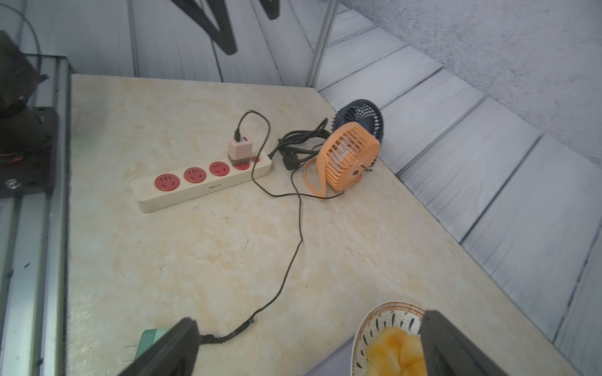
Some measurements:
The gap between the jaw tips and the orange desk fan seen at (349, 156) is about 0.343 m.
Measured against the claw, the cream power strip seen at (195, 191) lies left.
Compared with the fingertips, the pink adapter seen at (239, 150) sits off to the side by 0.116 m to the left.
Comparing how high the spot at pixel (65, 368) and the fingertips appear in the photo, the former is lower.
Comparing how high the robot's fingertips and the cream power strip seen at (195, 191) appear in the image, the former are lower.
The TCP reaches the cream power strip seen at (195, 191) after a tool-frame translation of 0.187 m to the left, 0.064 m down and 0.273 m forward.
